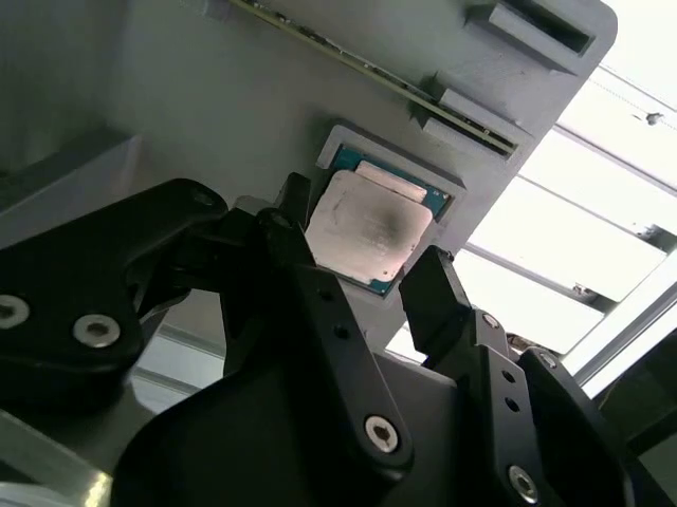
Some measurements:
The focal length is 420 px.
1. Relative to the camera, is pixel x=349, y=136 nearer than pixel x=574, y=222?
Yes
2. From the camera, how far is the long thin green-edged board located at x=359, y=61? I need it in cm. No need to be exact.
Approximately 14 centimeters
3. Which is nearer to us in this shot, pixel x=643, y=250 or pixel x=509, y=467?
Pixel x=509, y=467
4. Say the depth of pixel x=669, y=78. I need it in cm. No need to be exact.
Approximately 16 centimeters
